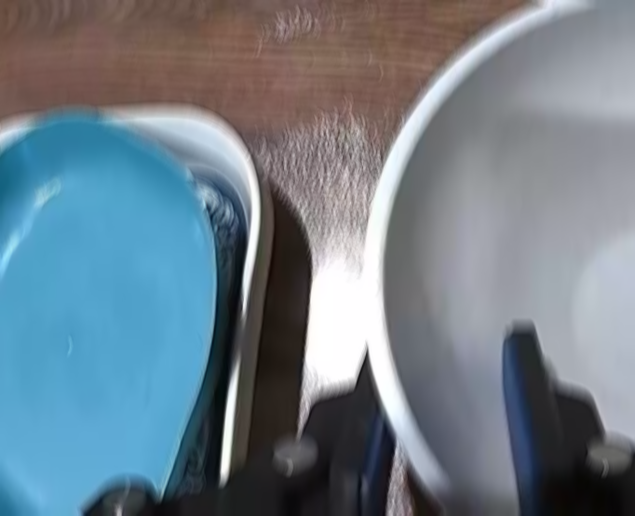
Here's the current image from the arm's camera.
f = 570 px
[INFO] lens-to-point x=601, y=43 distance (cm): 11.4
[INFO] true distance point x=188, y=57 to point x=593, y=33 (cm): 15.4
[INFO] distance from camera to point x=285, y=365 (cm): 15.8
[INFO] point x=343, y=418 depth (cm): 9.4
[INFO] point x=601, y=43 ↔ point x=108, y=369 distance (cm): 15.7
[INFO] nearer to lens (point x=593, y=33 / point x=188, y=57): point x=593, y=33
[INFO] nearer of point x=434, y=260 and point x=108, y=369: point x=434, y=260
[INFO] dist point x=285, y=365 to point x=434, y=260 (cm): 6.3
